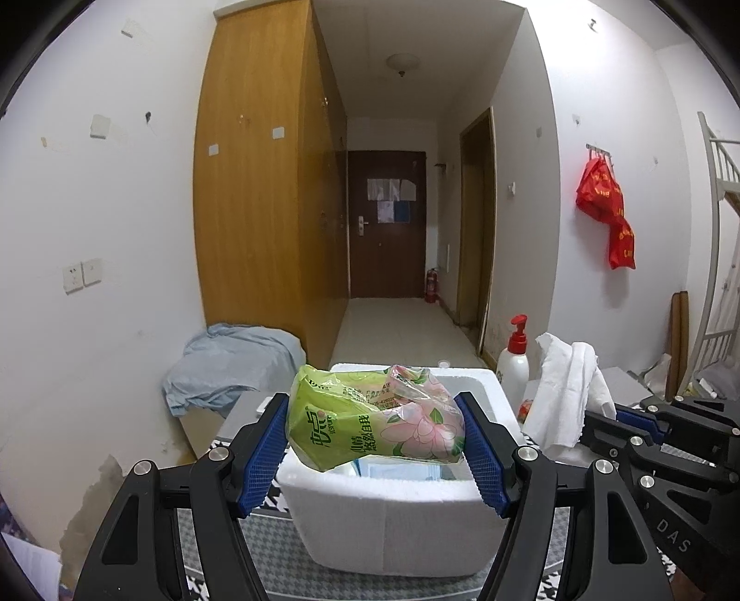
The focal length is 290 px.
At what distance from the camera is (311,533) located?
7.06 inches

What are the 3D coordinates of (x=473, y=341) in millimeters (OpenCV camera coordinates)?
(958, 184, 2569)

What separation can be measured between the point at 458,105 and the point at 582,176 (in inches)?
79.29

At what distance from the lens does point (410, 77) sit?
6.563 feet

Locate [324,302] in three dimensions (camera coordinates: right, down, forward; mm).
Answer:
(-344, -142, 2030)

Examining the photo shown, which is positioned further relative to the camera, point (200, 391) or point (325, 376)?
point (200, 391)

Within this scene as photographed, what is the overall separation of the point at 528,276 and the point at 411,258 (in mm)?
2438

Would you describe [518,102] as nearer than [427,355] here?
Yes

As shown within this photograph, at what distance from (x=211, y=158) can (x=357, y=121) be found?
2.87 metres

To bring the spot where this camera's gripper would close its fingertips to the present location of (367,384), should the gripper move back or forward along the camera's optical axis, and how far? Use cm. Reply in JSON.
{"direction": "back", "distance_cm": 2.2}

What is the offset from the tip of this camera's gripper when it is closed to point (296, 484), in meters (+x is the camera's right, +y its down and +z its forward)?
(-0.049, 0.070, 0.028)

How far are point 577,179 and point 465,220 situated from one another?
157.7 centimetres

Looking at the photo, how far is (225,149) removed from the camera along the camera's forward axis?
1102mm

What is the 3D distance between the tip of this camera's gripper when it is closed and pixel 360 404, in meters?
0.03

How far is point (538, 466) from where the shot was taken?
0.07m

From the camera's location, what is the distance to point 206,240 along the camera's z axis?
1.26 m

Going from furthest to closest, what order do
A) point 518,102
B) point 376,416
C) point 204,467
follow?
point 518,102 > point 376,416 > point 204,467

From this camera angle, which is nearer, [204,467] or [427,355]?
[204,467]

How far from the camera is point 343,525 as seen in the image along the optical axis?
0.547 feet

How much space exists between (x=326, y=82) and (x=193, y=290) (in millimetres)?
1776

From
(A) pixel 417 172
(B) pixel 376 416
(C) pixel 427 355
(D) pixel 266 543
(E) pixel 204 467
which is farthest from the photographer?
(A) pixel 417 172

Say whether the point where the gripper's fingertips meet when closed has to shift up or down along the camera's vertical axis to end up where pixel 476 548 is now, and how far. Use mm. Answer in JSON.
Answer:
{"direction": "down", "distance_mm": 154}

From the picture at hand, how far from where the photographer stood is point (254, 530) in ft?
0.82

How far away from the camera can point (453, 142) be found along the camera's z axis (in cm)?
264.0

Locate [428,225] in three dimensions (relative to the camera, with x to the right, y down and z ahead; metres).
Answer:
(0.758, -1.312, 3.669)

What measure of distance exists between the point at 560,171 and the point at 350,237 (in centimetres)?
298.9

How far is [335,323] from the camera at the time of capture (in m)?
2.55
